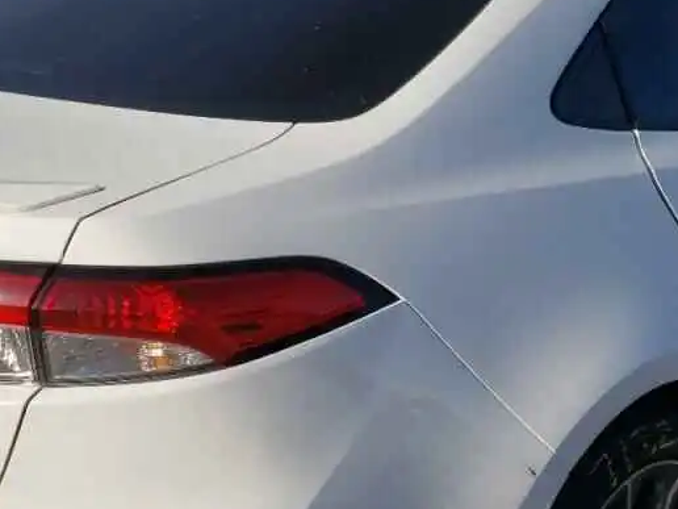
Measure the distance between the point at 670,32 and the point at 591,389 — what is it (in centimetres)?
84

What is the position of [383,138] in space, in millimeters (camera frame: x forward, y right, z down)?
(2128, 66, -173)

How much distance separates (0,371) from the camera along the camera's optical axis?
190 cm

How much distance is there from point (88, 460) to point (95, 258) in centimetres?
27

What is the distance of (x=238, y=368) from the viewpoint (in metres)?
1.86

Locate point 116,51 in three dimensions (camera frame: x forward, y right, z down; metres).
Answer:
(2.58, -0.40, -0.36)

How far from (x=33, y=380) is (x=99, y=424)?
108 mm

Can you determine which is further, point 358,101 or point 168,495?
point 358,101

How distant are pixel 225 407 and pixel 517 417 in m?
0.47

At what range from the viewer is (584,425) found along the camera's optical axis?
2.16 metres

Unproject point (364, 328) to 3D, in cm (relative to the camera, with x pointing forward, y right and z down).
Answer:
(195, 4, 10)

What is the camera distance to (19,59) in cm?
265

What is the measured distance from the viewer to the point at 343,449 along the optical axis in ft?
6.27

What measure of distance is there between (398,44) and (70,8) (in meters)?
0.80

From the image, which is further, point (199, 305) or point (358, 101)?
point (358, 101)

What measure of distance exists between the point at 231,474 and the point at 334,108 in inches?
25.4

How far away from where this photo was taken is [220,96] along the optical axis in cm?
231

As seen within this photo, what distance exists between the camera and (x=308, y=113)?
2209 millimetres

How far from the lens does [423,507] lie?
1985 mm

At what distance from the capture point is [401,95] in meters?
2.23

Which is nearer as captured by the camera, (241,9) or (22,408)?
(22,408)
